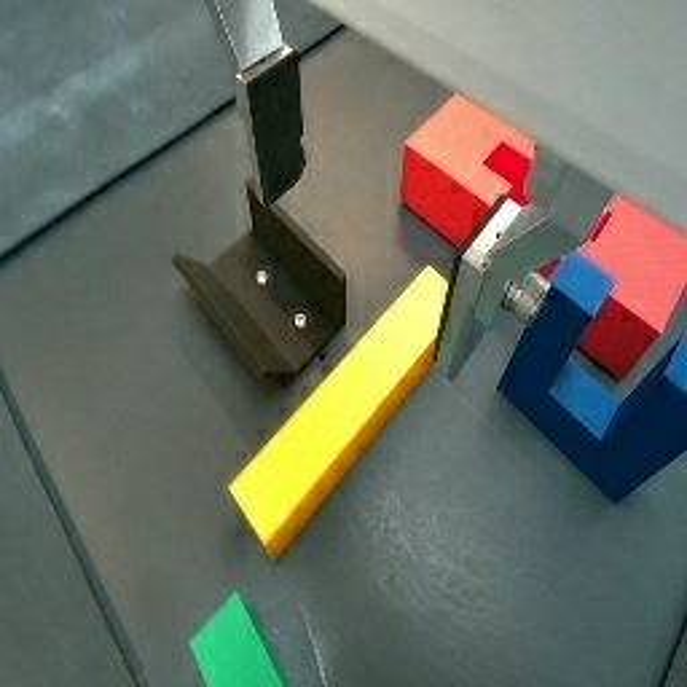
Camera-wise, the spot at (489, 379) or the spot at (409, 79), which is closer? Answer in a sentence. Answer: The spot at (489, 379) is closest.
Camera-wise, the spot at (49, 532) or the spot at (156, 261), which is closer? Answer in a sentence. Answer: The spot at (49, 532) is closest.
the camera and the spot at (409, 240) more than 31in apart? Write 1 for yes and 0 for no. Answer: 0
